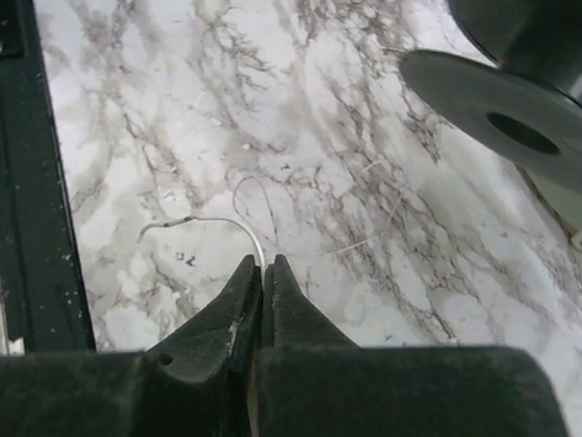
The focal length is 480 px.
Along the camera's viewing axis, the spot at pixel [386, 180] is 514 mm out.
Along the camera's viewing axis, the spot at pixel [325, 296] is 457 mm out.
Measured from the camera, the spot at pixel [291, 396] is 32 mm away.
The vector from the spot at pixel [291, 396] to the spot at pixel [302, 246] has a length of 438 mm.
In camera coordinates, the spot at pixel [145, 14] has a depth of 535 mm.
